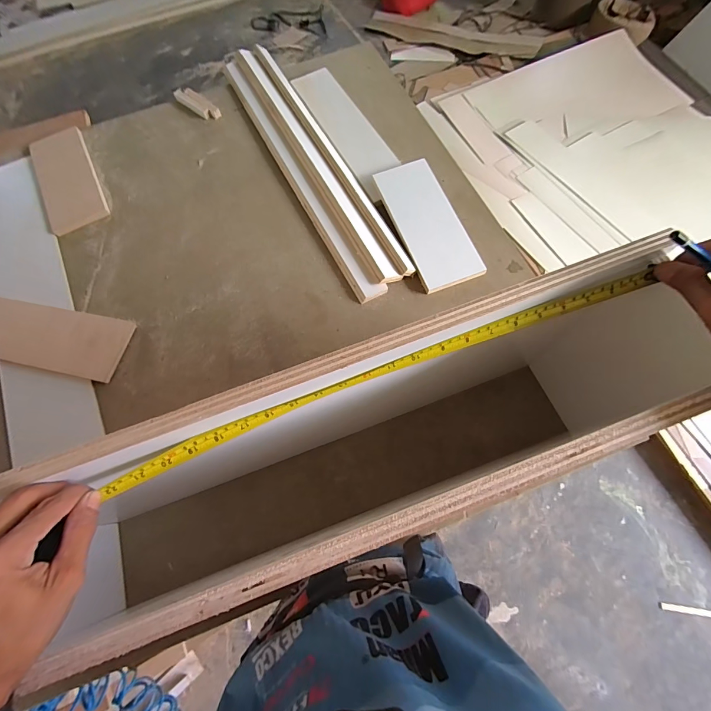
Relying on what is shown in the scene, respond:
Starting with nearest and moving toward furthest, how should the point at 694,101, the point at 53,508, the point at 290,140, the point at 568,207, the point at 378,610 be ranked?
the point at 53,508 → the point at 378,610 → the point at 290,140 → the point at 568,207 → the point at 694,101

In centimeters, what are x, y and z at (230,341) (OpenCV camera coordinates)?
(-24.4, -2.7, 67.9)

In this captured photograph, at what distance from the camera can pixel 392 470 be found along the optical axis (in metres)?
0.581

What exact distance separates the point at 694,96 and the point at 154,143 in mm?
2529

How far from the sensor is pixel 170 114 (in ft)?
2.897

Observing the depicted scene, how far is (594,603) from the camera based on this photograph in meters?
1.127

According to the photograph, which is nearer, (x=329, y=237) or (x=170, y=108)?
(x=329, y=237)

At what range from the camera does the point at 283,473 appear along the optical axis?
60.4 centimetres

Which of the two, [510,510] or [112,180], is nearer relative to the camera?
[112,180]

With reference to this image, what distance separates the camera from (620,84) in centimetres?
176.7

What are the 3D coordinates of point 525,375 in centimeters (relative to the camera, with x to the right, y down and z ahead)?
(30.8, 3.7, 62.8)

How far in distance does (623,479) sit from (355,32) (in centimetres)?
276.8

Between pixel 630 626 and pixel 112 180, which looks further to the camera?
pixel 630 626

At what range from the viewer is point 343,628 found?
34.8 centimetres

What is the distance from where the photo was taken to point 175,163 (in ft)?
2.797

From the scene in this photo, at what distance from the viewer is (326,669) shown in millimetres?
318

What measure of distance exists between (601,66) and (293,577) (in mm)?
2618

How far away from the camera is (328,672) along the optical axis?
12.34 inches

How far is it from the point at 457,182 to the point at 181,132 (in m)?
0.699

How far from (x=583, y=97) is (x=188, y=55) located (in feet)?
7.100

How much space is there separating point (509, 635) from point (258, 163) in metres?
1.551

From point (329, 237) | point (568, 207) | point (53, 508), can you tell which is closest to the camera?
point (53, 508)

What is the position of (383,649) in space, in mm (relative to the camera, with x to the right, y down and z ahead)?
(25, 263, 311)
